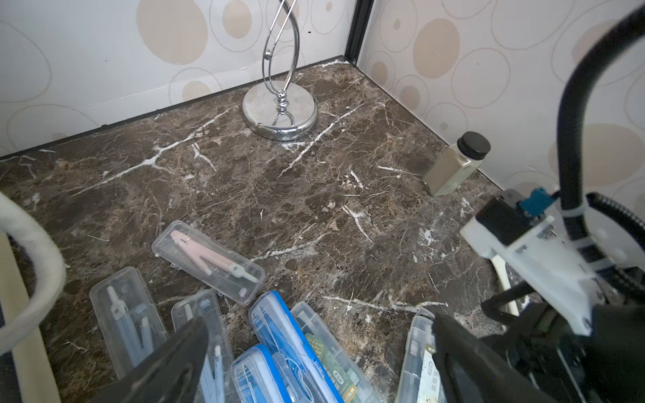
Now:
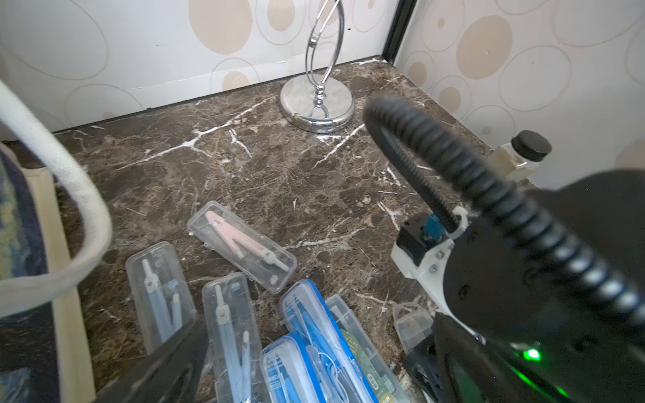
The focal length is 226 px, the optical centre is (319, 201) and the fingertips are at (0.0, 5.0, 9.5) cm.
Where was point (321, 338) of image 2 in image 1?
[286, 345]
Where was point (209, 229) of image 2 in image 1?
[175, 249]
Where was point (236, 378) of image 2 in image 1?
[209, 391]
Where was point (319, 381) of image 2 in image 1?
[286, 385]
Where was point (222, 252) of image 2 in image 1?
[190, 271]
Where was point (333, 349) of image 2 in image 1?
[298, 354]
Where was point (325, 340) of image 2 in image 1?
[290, 346]
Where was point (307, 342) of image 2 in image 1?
[275, 349]
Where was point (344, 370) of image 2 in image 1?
[308, 372]
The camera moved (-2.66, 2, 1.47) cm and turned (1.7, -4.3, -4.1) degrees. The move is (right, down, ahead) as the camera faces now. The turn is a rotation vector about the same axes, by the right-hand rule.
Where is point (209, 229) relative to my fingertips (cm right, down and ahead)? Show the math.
Match in image 1: (175, 249)
Lens distortion: small
With the camera's turn undone = (175, 249) rotated by (-1.7, 4.3, 4.1) degrees = (194, 244)
Parallax in x = 194 - 209 = -15 px
Pixels from centre = 194 - 319 = -125 px
Depth = (focal length × move right - pixels from centre × move ahead) / parallax = (226 × (-2.66) - (-125) × 1.47) / (-15) = (-601.16 - (-183.75)) / (-15) = -417.41 / (-15) = 27.8 cm
Right of the camera ≈ -13.6 cm
Down from the camera ≈ 3.3 cm
Offset = (right, down, depth) - fingertips = (-13.6, 3.3, 27.8) - (0.0, 5.0, 9.5) = (-13.6, -1.7, 18.3) cm
If I closed now, would that point be between the fingertips? no
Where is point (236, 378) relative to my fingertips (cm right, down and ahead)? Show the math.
Match in image 1: (209, 391)
Lens distortion: small
With the camera's turn undone = (209, 391) rotated by (-1.7, 4.3, 4.1) degrees = (214, 388)
Parallax in x = 214 - 236 = -22 px
Pixels from centre = 214 - 319 = -105 px
Depth = (focal length × move right - pixels from centre × move ahead) / parallax = (226 × (-2.66) - (-105) × 1.47) / (-22) = (-601.16 - (-154.35)) / (-22) = -446.81 / (-22) = 20.3 cm
Right of the camera ≈ -7.5 cm
Down from the camera ≈ 14.9 cm
Offset = (right, down, depth) - fingertips = (-7.5, 14.9, 20.3) - (0.0, 5.0, 9.5) = (-7.5, 9.9, 10.8) cm
If I closed now, would that point be between the fingertips? no
